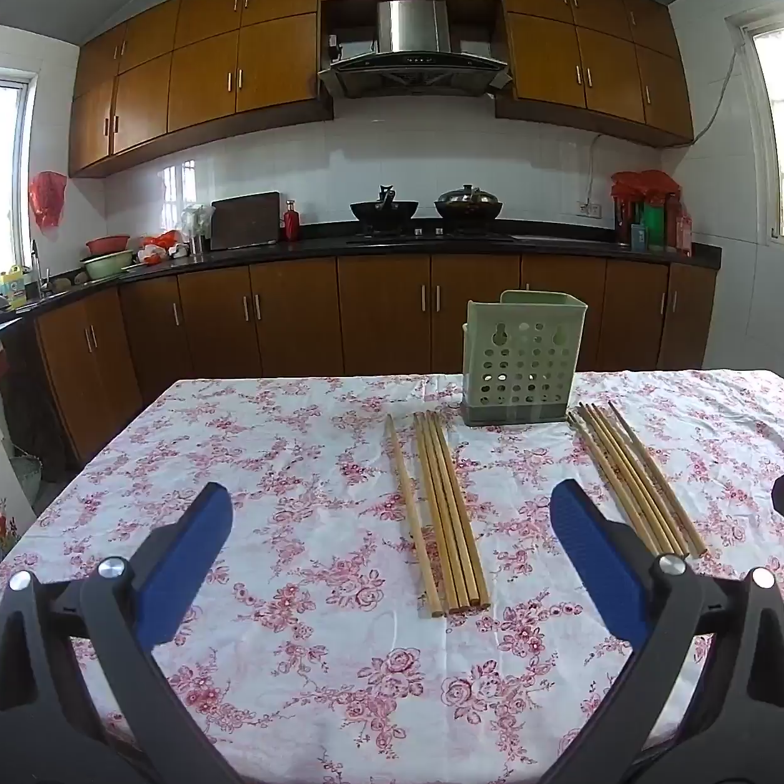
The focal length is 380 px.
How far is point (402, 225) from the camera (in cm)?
170.5
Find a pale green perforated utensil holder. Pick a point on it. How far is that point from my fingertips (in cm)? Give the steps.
Where the fingertips would meet: pixel (392, 480), depth ≈ 13.1 cm
Pale green perforated utensil holder: pixel (522, 360), depth ≈ 40.8 cm
Forward = object depth − fingertip depth = 40.8 − 13.1 = 27.7 cm
Right of the fingertips ≈ 14.3 cm
Down from the fingertips ≈ -5.6 cm
Distance = √(forward² + right² + down²) = √(27.7² + 14.3² + (-5.6)²) = 31.7 cm
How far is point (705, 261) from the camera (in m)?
1.447
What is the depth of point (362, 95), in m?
1.671
